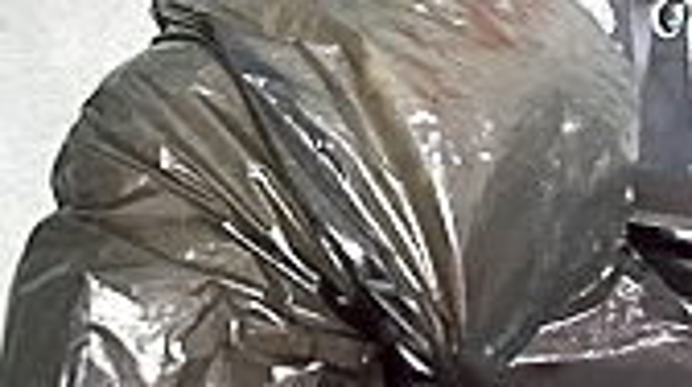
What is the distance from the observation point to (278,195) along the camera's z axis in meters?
0.126

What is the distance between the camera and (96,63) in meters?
0.649

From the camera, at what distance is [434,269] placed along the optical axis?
11.0 cm

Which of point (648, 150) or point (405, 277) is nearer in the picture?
point (405, 277)

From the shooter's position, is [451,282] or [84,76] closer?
[451,282]

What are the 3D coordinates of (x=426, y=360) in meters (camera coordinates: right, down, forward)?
(0.024, 0.049, 0.110)

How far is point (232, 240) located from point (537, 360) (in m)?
0.108

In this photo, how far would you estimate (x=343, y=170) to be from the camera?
116 mm

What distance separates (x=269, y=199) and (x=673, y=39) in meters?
0.673

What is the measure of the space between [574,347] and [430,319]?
57 mm

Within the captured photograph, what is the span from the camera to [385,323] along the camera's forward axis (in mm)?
117

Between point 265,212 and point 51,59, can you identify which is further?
point 51,59

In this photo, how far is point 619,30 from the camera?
51.2 centimetres

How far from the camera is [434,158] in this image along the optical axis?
0.379 ft

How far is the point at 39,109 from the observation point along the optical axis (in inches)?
25.12

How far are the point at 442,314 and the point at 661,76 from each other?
61.9cm

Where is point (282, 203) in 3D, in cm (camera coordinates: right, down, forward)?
(-2.1, 0.3, 12.6)

